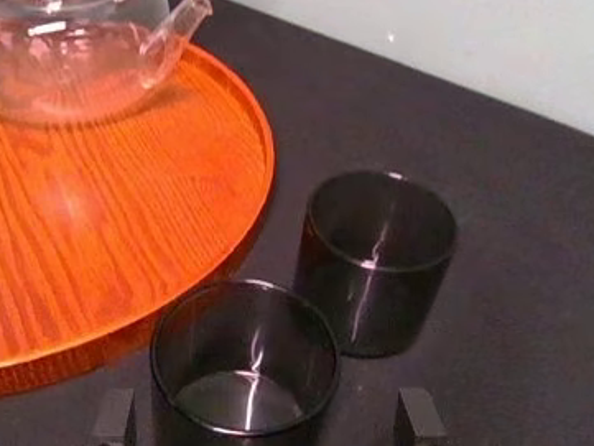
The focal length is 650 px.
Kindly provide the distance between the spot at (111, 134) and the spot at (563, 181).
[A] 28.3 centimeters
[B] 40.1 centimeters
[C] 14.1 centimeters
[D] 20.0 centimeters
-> A
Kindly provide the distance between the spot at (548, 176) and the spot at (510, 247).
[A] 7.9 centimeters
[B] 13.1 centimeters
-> A
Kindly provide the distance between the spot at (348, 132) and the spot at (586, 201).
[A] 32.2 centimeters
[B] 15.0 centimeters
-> B
